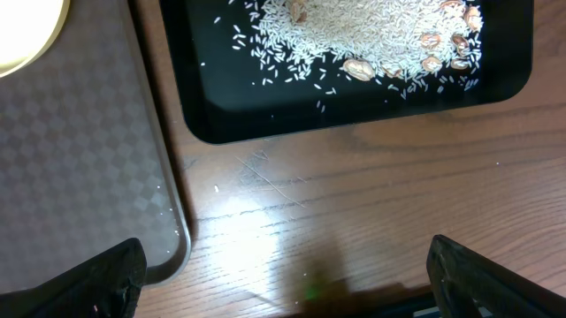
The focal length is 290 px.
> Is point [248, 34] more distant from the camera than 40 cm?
No
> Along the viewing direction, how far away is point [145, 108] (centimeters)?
25.8 cm
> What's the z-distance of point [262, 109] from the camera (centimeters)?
26.0 cm
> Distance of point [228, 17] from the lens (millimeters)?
243 mm
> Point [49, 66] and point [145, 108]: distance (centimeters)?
8.8 cm
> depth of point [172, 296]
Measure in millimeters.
298 mm
